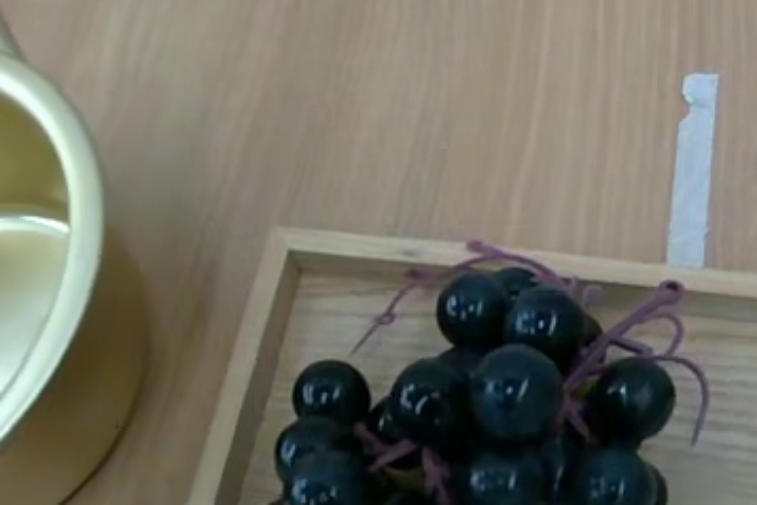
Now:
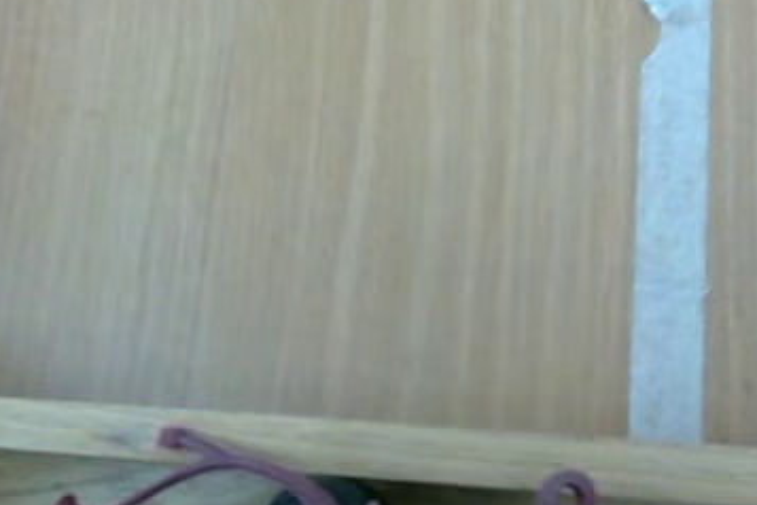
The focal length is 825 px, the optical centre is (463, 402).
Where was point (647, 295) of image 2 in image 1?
[676, 230]
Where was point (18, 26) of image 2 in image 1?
[336, 77]
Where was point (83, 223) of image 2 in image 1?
[366, 176]
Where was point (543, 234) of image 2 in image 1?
[623, 198]
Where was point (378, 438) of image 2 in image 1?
[543, 260]
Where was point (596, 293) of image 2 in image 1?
[650, 227]
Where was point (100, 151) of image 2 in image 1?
[379, 141]
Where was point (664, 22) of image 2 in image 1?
[692, 104]
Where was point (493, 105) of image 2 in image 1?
[600, 136]
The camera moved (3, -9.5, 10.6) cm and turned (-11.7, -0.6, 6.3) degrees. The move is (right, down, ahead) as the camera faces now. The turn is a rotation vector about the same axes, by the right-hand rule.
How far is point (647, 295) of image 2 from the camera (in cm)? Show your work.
In image 1: (676, 230)
Lens distortion: small
Without the rotation = (676, 230) rotated by (11.7, 0.6, -6.3) degrees = (669, 18)
Parallax in y = 18 - 295 = -277 px
Pixels from centre = 18 - 402 = -384 px
Depth = (focal length * move down - pixels from centre * move ahead) / parallax = (825 * (-9.5) - (-384) * 10.6) / (-277) = (-7837.5 - (-4070.4)) / (-277) = -3767.1 / (-277) = 13.6 cm
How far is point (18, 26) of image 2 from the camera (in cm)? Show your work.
In image 1: (336, 77)
Lens distortion: small
Without the rotation = (336, 77) rotated by (11.7, 0.6, -6.3) degrees = (283, -119)
Parallax in x = 283 - 18 = 265 px
Pixels from centre = 283 - 463 = -180 px
Depth = (focal length * move right - pixels from centre * move ahead) / parallax = (825 * 3 - (-180) * 10.6) / 265 = (2475 - (-1908)) / 265 = 4383 / 265 = 16.5 cm
